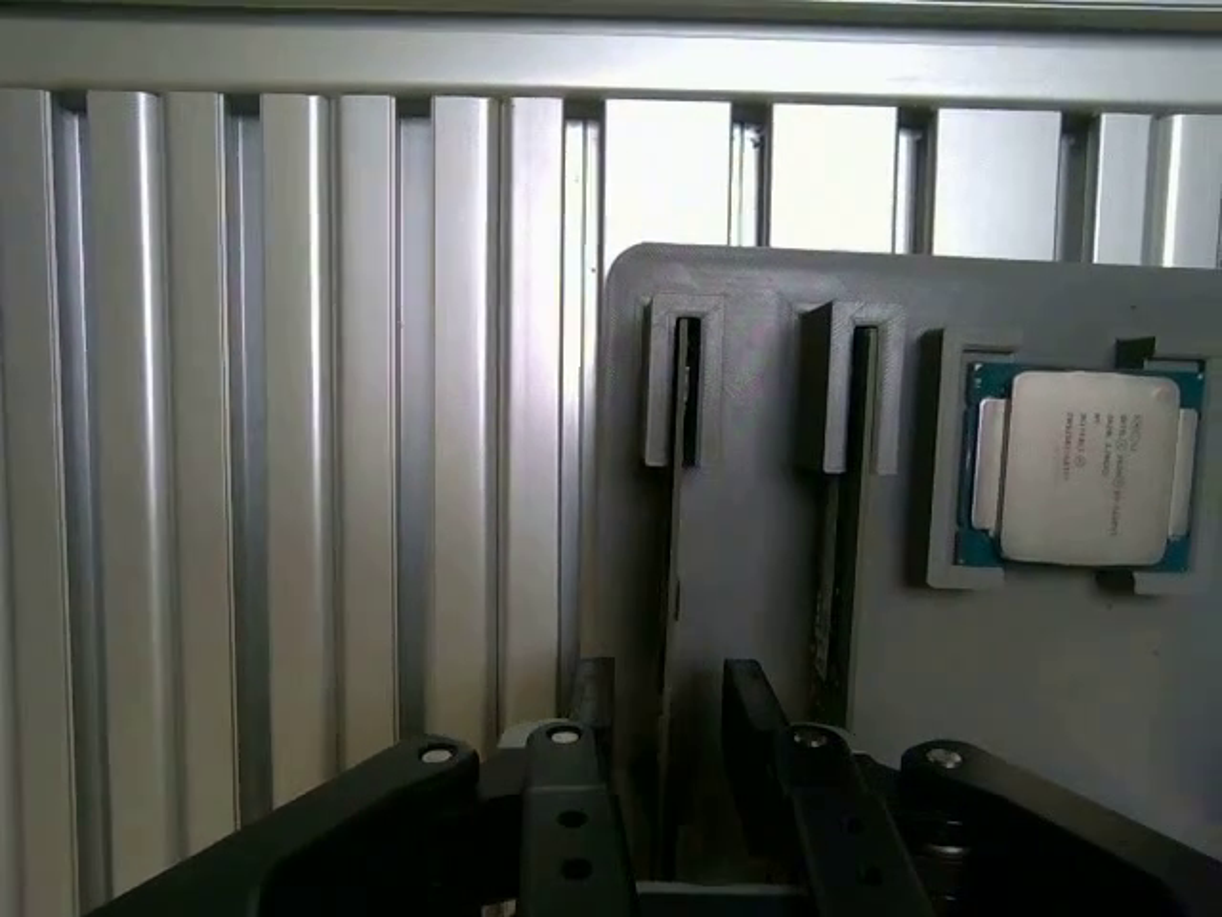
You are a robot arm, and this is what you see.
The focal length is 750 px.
Teleop here, how wide is the square silver chip near (1079,470) so I can set the jaws (mm)? A rough figure will do.

Width-wise, the square silver chip near (1079,470) comes in at 38 mm.

Find the distance between the gray holder near (764,306) and the ram near (673,543). [mm] A rough figure will do.

Measured in 3D, the distance from the gray holder near (764,306) to the ram near (673,543) is 61 mm.

